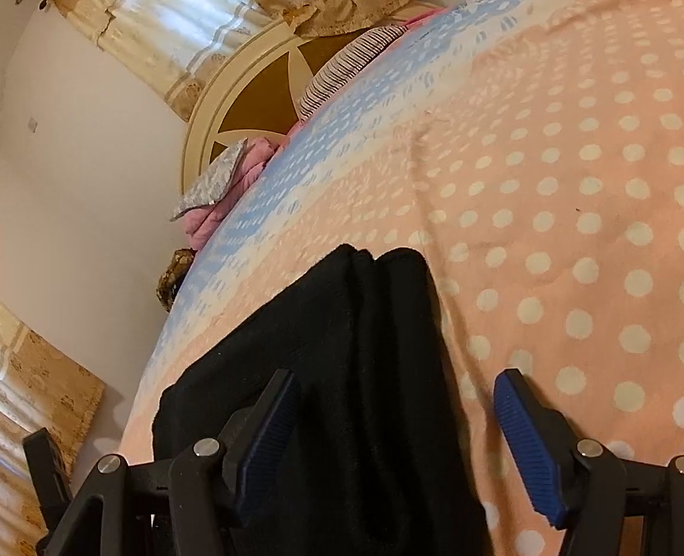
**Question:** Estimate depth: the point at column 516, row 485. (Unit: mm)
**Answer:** 78

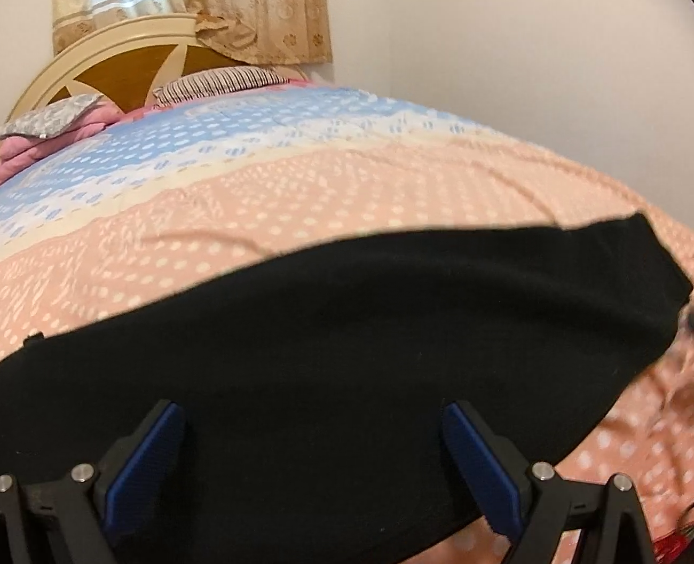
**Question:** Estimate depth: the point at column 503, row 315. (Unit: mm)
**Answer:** 142

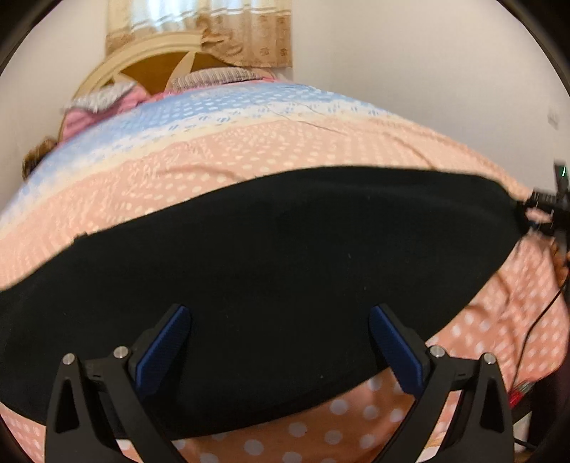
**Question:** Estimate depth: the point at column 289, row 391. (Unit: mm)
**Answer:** 82

